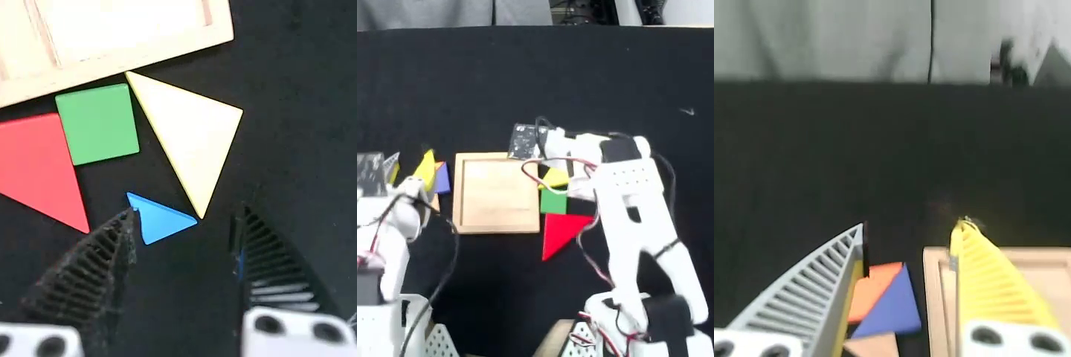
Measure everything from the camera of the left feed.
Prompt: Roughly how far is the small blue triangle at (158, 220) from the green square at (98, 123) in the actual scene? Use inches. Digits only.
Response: 2.6

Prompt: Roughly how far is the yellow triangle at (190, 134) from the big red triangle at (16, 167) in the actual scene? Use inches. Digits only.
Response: 3.6

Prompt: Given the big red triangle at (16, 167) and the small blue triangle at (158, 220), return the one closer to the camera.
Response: big red triangle

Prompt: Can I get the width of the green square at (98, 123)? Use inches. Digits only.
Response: 1.4

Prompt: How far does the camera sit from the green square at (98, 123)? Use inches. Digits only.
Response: 6.7

